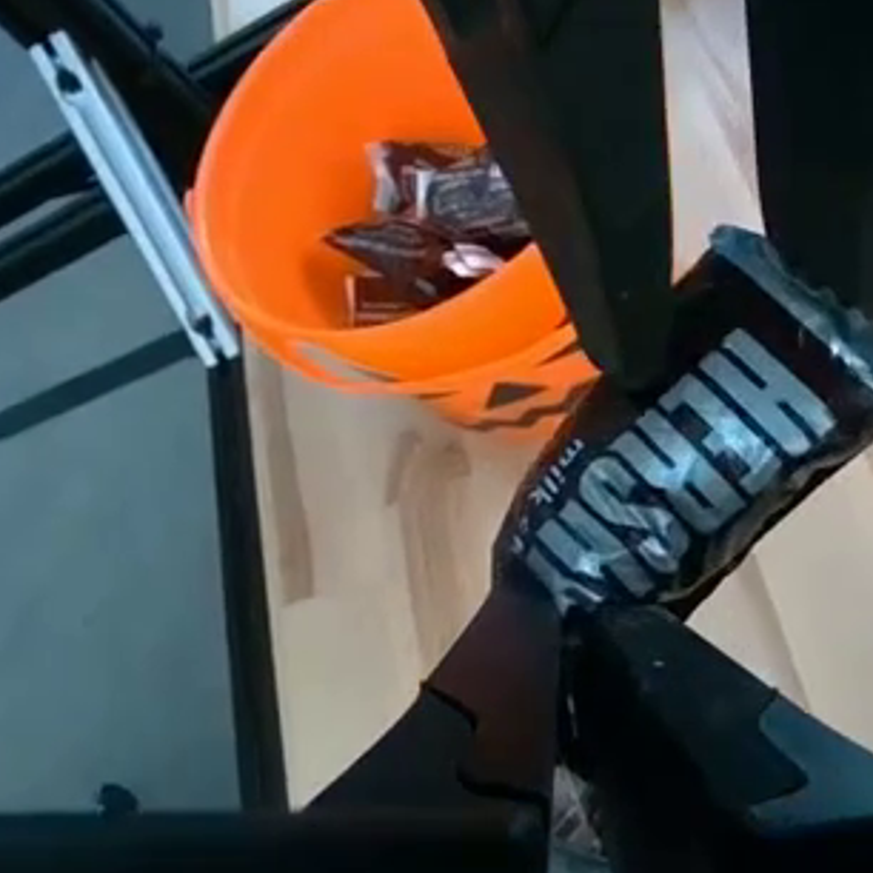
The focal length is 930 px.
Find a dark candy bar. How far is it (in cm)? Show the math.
Location: (669, 475)
Opposite edges: (593, 609), (834, 302)
Size in pixels = √((834 − 593)² + (609 − 302)²) = 390 px
Physical size ≈ 4.0 cm
Depth = focal length × physical size ÷ size in pixels = 930 × 4.0 ÷ 390 = 9.5 cm
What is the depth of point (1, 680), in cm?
158.6
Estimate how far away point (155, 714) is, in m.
1.43
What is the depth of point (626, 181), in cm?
8.3
